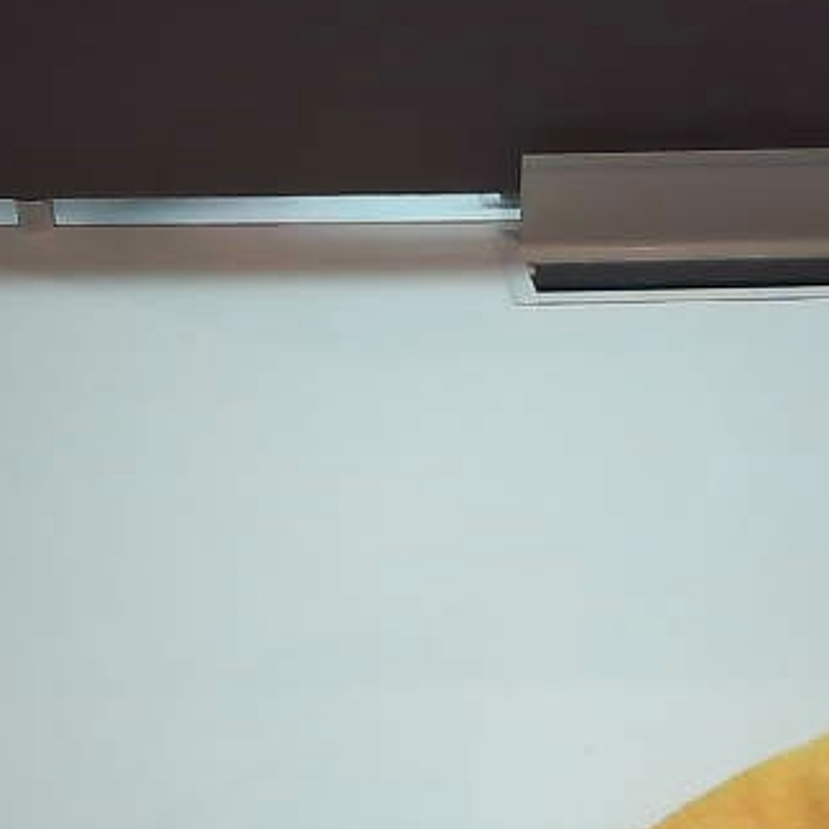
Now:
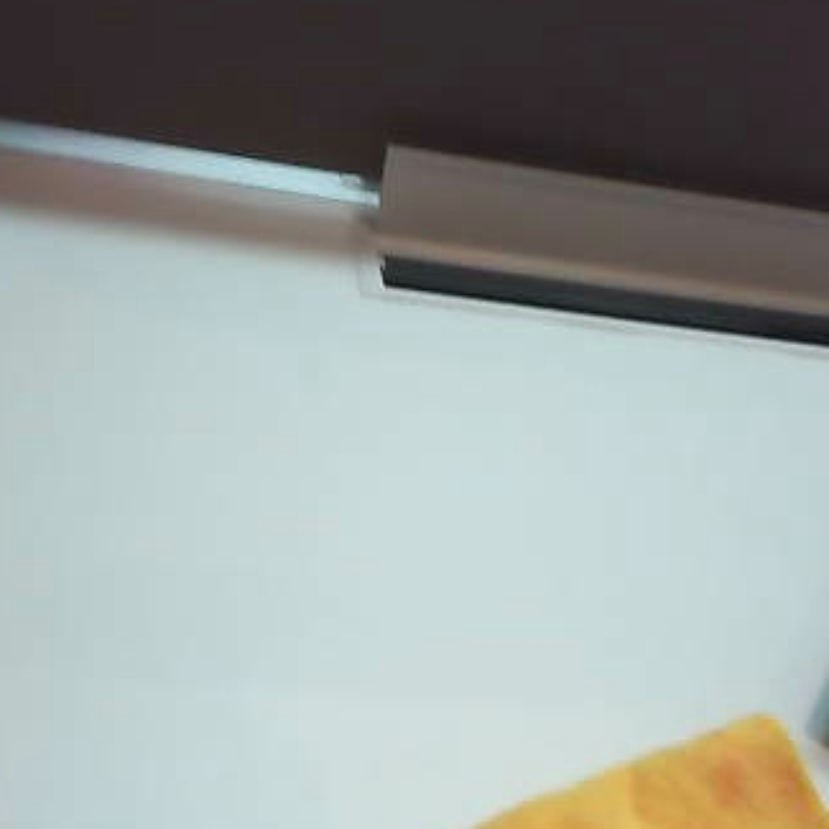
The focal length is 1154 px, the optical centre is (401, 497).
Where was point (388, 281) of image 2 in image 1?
[540, 288]
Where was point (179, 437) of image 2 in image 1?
[352, 458]
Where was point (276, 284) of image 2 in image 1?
[429, 306]
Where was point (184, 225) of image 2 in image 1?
[334, 266]
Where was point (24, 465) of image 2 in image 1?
[208, 501]
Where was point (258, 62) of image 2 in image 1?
[386, 99]
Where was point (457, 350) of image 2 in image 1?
[620, 342]
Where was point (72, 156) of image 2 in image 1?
[222, 222]
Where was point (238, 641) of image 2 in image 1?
[434, 641]
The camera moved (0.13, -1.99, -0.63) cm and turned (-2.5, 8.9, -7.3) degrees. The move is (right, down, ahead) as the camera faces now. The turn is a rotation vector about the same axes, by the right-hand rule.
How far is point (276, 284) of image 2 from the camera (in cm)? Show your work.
Match in image 1: (429, 306)
Lens distortion: small
Corrected for the turn = (429, 306) rotated by (2.5, -8.9, 7.3) degrees = (277, 246)
Parallax in y = 246 - 284 = -38 px
Pixels from centre = 246 - 497 = -251 px
Depth = (focal length * move down - pixels from centre * move ahead) / parallax = (1154 * (-1.99) - (-251) * (-0.63)) / (-38) = (-2296.46 - 158.13) / (-38) = -2454.59 / (-38) = 64.6 cm
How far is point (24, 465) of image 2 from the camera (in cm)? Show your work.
Match in image 1: (208, 501)
Lens distortion: small
Corrected for the turn = (208, 501) rotated by (2.5, -8.9, 7.3) degrees = (22, 413)
Parallax in y = 413 - 465 = -52 px
Pixels from centre = 413 - 497 = -84 px
Depth = (focal length * move down - pixels from centre * move ahead) / parallax = (1154 * (-1.99) - (-84) * (-0.63)) / (-52) = (-2296.46 - 52.92) / (-52) = -2349.38 / (-52) = 45.2 cm
